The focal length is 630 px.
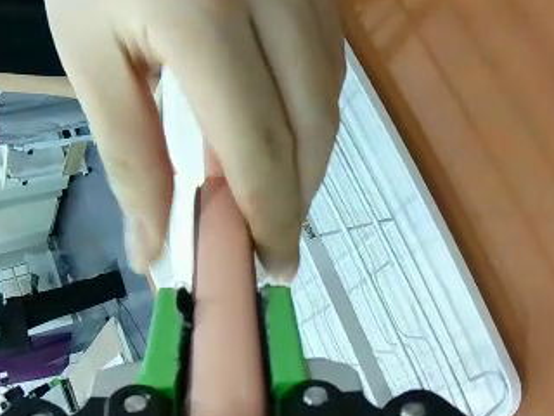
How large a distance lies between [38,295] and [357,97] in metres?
4.10

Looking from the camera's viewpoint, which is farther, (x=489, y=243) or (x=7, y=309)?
(x=7, y=309)

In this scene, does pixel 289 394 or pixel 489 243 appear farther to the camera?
pixel 489 243

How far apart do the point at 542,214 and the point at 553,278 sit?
49 millimetres

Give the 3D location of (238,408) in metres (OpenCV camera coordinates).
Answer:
(-0.007, 0.039, 0.120)

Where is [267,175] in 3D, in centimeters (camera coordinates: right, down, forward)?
(-0.3, -1.1, 20.9)

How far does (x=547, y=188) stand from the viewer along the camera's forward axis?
1.403 feet

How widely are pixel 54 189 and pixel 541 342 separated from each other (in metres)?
5.02

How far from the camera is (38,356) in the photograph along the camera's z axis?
15.058 ft

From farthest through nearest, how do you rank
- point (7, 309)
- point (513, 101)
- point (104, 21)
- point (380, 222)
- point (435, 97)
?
1. point (7, 309)
2. point (380, 222)
3. point (435, 97)
4. point (513, 101)
5. point (104, 21)

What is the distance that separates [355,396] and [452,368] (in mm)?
440

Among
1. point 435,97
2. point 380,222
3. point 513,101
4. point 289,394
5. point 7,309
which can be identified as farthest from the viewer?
point 7,309

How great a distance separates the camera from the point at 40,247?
19.376ft

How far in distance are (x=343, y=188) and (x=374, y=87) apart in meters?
0.10

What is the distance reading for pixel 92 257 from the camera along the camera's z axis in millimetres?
5054

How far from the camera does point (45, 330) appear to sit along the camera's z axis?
4.73 meters

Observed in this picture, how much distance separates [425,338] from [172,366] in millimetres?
455

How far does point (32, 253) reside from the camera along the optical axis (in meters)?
5.91

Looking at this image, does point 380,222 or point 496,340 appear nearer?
point 496,340

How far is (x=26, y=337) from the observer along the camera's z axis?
4113mm

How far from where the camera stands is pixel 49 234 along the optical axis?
592.0cm

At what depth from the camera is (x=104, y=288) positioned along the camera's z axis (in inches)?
175.21

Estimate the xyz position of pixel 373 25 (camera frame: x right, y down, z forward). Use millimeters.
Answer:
(87, -162, 543)
